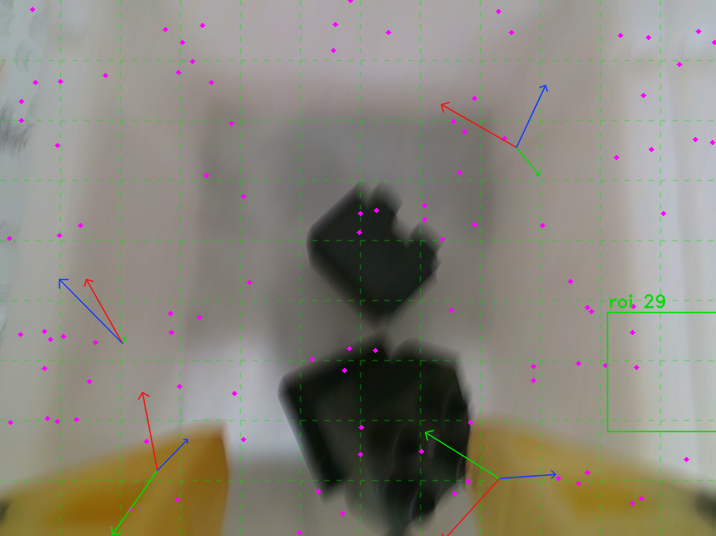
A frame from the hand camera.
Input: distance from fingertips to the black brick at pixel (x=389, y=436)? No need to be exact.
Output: 0.02 m
